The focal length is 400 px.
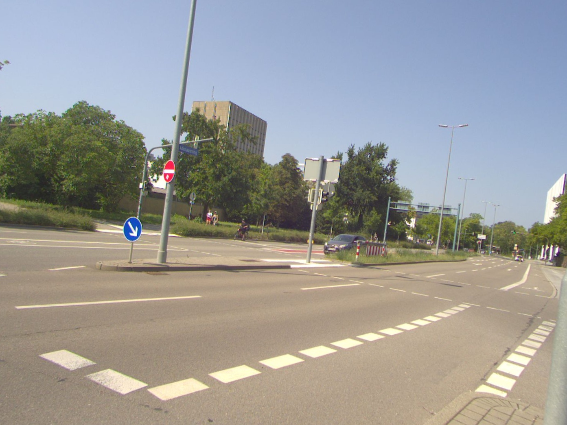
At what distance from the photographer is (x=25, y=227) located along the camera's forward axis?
1998cm

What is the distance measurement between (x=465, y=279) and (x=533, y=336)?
451 inches

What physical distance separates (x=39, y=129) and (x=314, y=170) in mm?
20377

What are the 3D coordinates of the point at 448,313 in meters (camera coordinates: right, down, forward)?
(3.66, 2.17, 8.73)

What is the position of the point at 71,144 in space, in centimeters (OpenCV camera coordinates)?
(-1352, -415, 2622)

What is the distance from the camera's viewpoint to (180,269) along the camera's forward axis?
10673 mm

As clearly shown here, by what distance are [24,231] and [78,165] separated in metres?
10.2

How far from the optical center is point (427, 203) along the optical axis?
206ft

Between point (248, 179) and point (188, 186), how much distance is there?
21.9 ft

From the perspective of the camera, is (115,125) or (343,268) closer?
(343,268)

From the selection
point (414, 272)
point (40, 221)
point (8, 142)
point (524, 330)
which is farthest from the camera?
point (8, 142)

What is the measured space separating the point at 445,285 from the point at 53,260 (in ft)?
41.5

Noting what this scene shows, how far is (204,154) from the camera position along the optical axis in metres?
41.6

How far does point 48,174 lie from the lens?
30420 mm

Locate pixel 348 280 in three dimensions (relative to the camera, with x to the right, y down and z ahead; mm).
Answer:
(2112, 2118, 12932)

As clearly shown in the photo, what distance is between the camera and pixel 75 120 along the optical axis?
29094 millimetres

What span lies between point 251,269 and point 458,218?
55.3 meters

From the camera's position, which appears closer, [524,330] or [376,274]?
[524,330]

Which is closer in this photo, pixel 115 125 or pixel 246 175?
pixel 115 125

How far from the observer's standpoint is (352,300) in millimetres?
9016

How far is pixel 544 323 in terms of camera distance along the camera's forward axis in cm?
904

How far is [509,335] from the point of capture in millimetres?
7186

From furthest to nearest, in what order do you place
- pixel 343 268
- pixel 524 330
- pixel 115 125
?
pixel 115 125
pixel 343 268
pixel 524 330
